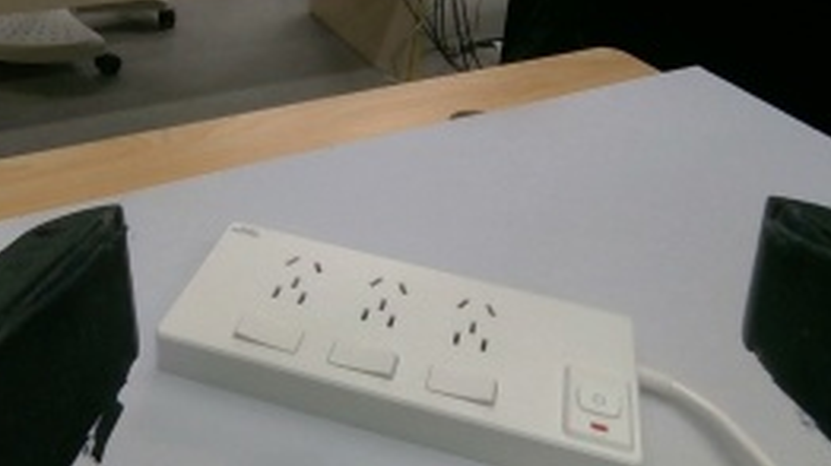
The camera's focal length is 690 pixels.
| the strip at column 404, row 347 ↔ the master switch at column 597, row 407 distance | 0.086 metres |
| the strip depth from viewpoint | 0.312 metres |
